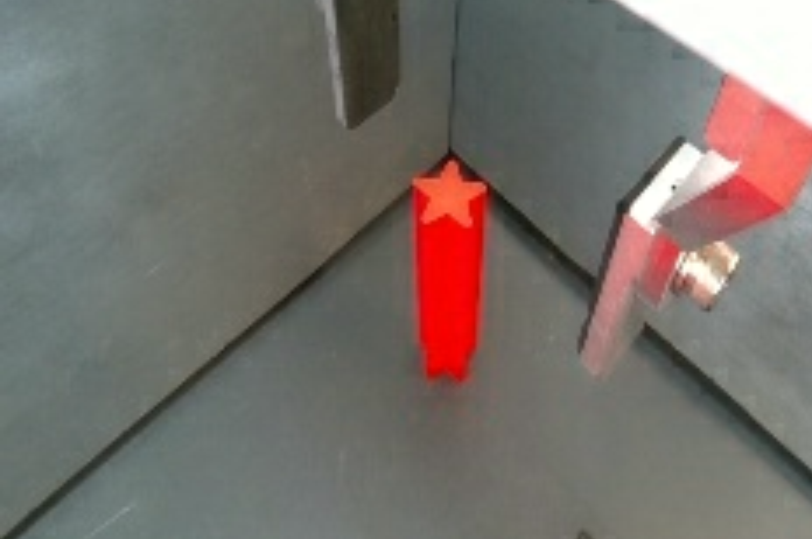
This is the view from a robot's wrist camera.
**Question:** teleop here, will the red star-topped peg seen at (449, 271) fit between the pads at 0.02 metres open? Return a boolean.
**Answer:** false

